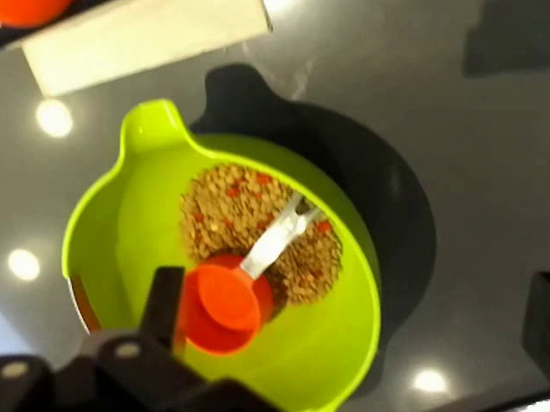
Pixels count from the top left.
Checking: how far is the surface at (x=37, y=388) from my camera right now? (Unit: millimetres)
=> ~99 mm
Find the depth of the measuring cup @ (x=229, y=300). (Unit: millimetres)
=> ~431 mm
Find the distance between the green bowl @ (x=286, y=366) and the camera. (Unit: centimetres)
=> ~41.9 cm
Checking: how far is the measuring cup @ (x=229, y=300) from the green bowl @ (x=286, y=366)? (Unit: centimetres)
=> ~5.8 cm
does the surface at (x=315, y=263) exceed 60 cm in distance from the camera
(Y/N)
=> N
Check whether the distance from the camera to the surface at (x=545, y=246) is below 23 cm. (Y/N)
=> N
